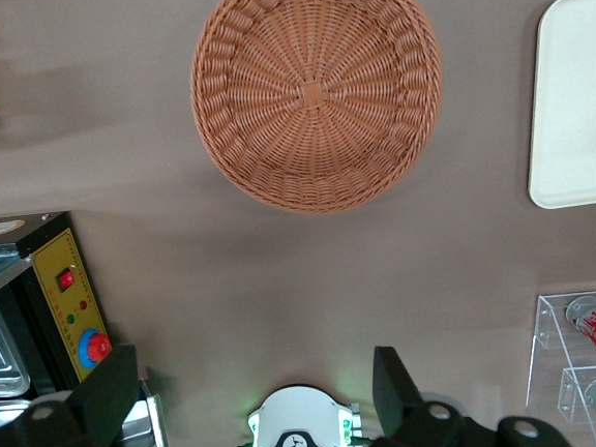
[request] From the camera, how far is point <255, 195>?
[reply] 20.4 in.
[request] distance point <231, 159> and the tray at <577, 105>
[reply] 17.7 in.
[request] What's the distance from my viewpoint to the tray at <577, 105>?
[reply] 20.4 in.
[request] Work out how far point <72, 216> is from the camera's viewpoint.
[reply] 23.5 in.
[request] What's the depth to point <231, 159>?
[reply] 20.2 in.
[request] hey which is further back, point <37, 15> or point <542, 378>
[reply] Point <542, 378>.
[request] What is the depth value of point <153, 277>?
[reply] 24.9 in.
[request] Please report the distance between the lens and point <211, 133>.
[reply] 19.4 in.
